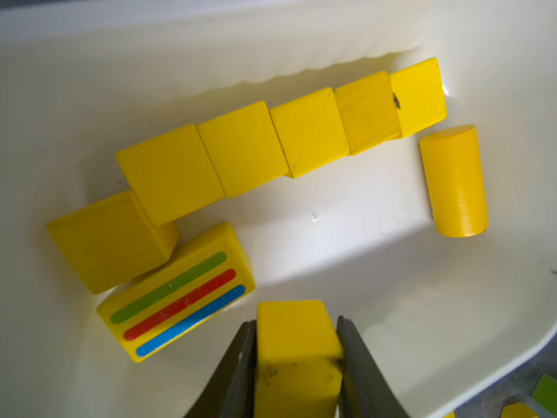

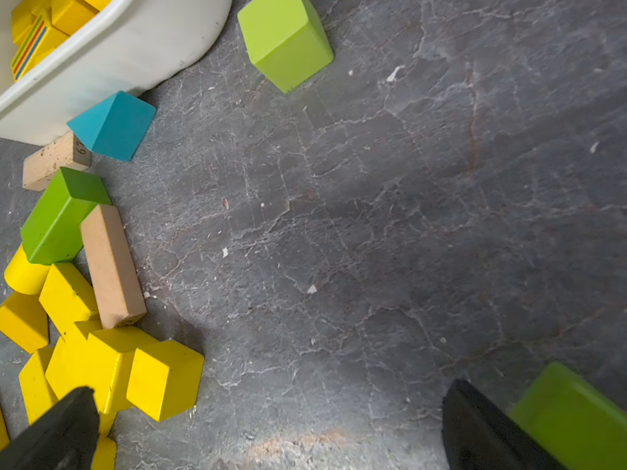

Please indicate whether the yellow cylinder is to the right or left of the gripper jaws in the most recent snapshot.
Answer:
left
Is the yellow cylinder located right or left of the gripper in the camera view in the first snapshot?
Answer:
right
